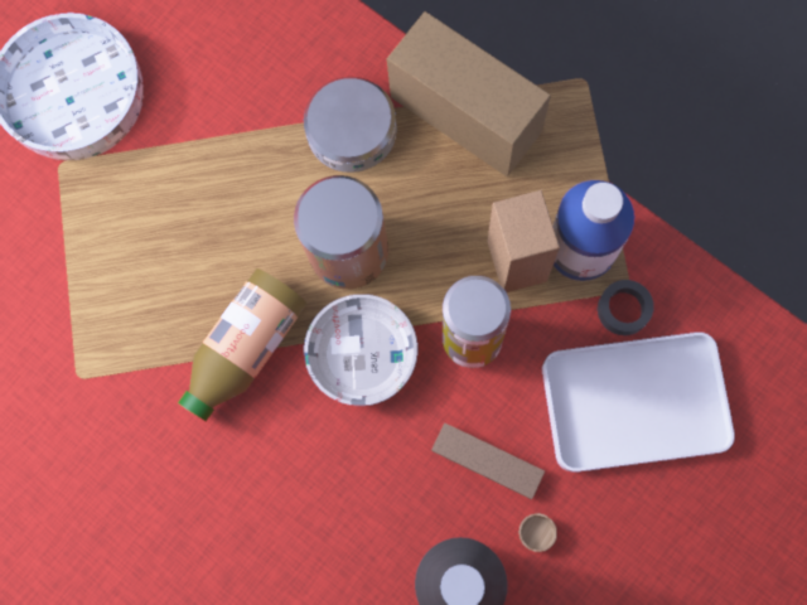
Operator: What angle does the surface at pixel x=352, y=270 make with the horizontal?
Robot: 90 degrees.
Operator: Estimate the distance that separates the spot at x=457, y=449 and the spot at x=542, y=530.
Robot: 101 mm.
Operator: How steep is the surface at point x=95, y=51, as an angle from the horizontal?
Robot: 0 degrees.
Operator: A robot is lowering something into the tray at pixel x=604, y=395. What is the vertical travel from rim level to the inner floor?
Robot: 14 mm.
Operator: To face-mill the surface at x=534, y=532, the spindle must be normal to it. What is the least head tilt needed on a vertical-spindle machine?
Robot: 0 degrees.
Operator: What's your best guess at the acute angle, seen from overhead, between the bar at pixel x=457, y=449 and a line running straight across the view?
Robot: 26 degrees.
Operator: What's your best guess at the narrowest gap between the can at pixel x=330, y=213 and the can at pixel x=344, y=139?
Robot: 39 mm.
